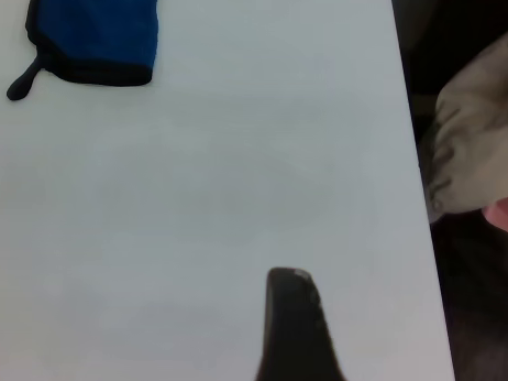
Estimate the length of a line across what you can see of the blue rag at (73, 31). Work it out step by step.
Real size ≈ 10.8 cm
Opposite edges: (27, 28), (156, 38)
Apparent size = √((156 − 27)² + (38 − 28)²) = 129 px
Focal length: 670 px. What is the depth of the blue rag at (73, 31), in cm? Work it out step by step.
Depth = focal length × real size / apparent size = 670 × 10.8 / 129 = 56.1 cm
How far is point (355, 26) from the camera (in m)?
0.57
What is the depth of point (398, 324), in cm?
46.0
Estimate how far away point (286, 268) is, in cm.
47.5
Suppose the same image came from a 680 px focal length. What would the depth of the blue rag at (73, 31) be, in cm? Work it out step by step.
Depth = focal length × real size / apparent size = 680 × 10.8 / 129 = 56.9 cm
